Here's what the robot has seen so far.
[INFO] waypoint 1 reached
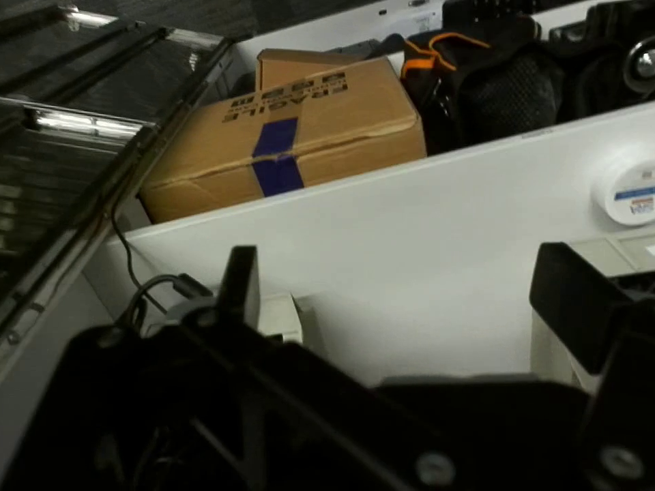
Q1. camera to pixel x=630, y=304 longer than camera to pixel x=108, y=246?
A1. No

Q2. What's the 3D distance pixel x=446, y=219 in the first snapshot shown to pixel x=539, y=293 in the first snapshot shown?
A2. 0.318 m

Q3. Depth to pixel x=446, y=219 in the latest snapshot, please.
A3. 0.471 m

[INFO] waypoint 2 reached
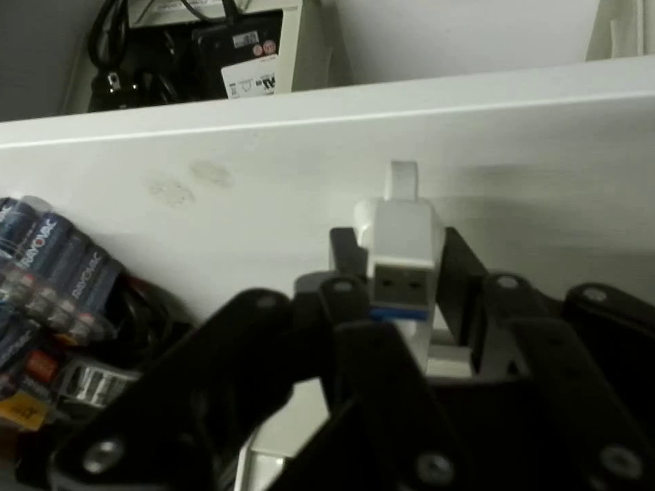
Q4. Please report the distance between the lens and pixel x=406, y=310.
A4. 0.138 m

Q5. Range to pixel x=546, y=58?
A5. 0.483 m

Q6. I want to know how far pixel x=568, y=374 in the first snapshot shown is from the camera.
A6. 0.456 m

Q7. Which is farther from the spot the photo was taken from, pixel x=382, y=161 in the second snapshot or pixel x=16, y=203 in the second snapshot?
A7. Pixel x=16, y=203 in the second snapshot

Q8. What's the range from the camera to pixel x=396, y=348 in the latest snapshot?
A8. 0.095 m

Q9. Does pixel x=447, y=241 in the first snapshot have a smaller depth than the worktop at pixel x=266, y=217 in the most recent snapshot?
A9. No

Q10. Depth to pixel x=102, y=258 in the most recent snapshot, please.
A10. 0.275 m

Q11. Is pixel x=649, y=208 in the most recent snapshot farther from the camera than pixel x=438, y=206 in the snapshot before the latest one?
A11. No

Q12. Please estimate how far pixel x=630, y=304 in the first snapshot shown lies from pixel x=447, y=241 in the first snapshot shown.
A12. 0.365 m

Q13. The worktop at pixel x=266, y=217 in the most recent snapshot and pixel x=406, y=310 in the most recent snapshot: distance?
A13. 0.109 m

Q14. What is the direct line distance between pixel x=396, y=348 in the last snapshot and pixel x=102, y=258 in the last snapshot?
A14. 0.227 m

